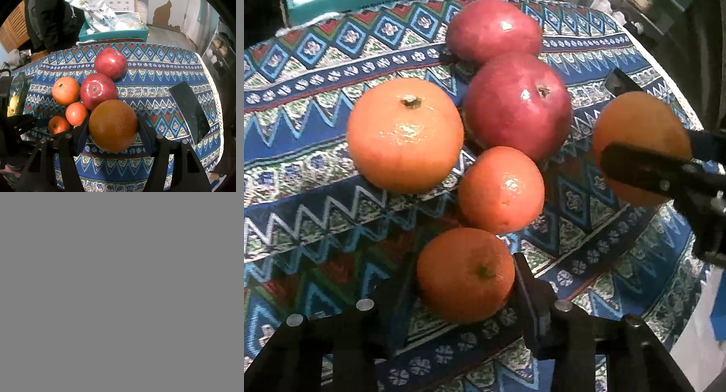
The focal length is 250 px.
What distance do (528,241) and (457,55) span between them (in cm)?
14.3

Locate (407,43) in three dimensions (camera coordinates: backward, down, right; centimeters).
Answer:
(-17.8, -13.5, -6.6)

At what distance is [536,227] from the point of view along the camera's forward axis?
6.24 inches

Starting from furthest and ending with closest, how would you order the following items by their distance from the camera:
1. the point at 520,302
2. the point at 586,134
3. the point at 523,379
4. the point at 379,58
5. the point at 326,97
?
1. the point at 586,134
2. the point at 379,58
3. the point at 326,97
4. the point at 523,379
5. the point at 520,302

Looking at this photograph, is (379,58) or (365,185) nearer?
(365,185)

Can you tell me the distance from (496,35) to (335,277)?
0.585 ft

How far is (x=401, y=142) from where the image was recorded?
0.10 meters

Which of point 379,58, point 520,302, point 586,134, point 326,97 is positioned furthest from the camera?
point 586,134

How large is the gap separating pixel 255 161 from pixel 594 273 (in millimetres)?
234

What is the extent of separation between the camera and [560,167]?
186 millimetres

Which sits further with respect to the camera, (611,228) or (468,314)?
(611,228)

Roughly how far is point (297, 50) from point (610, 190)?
294 mm

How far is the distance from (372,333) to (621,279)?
0.16 meters

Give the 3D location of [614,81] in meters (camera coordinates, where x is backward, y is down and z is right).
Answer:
(-0.251, -0.140, 0.164)

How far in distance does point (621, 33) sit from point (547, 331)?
44.2 cm

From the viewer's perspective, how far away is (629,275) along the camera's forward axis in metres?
0.15

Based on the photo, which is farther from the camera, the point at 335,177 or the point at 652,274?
the point at 652,274

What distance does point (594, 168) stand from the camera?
0.642ft

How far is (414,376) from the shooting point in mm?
97

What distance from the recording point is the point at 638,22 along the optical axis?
688 mm

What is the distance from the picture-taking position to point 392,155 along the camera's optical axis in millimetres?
99

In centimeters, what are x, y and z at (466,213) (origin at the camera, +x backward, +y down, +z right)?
(-12.6, 0.9, -1.0)

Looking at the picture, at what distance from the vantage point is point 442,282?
0.09m
